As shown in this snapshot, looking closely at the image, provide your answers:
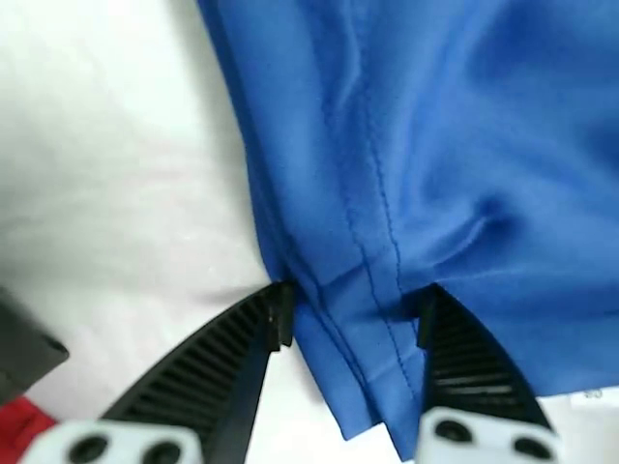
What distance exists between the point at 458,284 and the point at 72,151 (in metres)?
0.102

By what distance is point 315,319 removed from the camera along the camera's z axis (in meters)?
0.125

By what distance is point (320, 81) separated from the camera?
0.090 meters

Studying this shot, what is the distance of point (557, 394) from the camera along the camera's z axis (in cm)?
14.8

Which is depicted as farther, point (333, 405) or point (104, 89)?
point (333, 405)

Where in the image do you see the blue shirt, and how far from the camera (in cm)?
[464, 145], 10.0 cm

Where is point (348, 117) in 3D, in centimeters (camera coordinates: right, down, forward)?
(0.8, -2.4, 9.3)

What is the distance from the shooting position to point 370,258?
11.4 cm

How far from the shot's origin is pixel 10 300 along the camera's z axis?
11.4 centimetres

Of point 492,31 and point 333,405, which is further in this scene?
point 333,405

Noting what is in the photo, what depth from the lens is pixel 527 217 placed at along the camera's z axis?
0.110 meters

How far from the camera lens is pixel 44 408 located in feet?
0.447

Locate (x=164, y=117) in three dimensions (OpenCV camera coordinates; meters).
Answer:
(-0.030, -0.024, 0.092)

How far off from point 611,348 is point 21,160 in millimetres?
171

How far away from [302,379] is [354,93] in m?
0.090

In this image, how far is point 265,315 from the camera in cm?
11.4

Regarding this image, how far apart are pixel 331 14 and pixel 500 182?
55 millimetres
